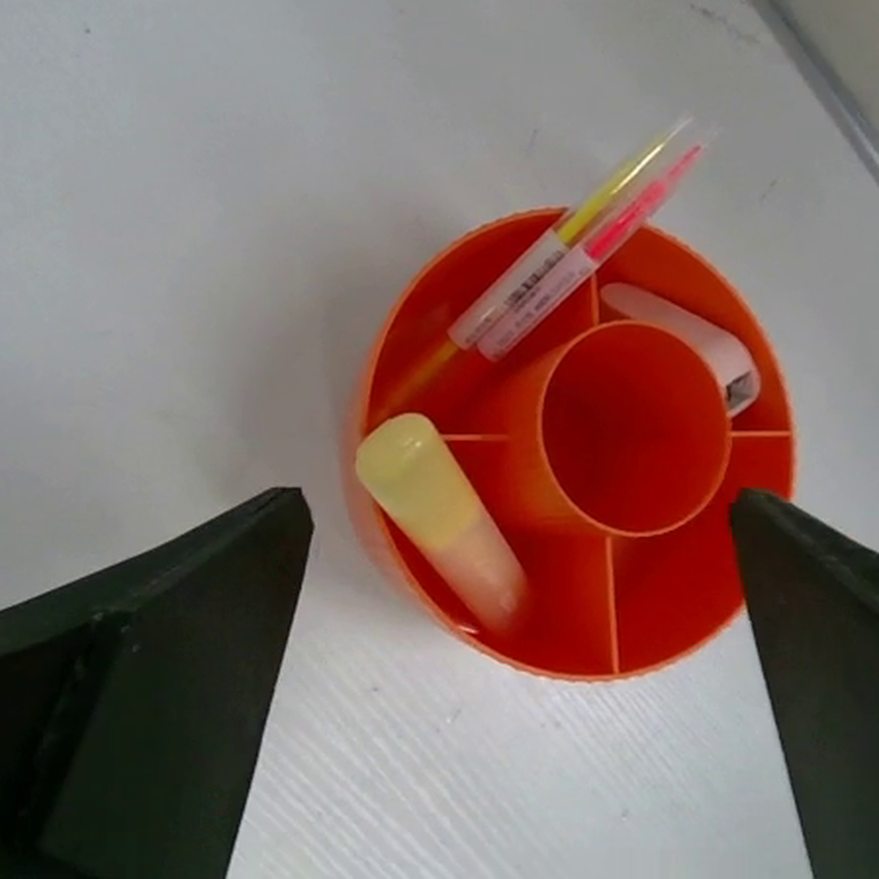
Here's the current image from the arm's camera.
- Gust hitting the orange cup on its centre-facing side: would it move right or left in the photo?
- Right.
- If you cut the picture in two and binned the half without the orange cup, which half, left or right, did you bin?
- Left.
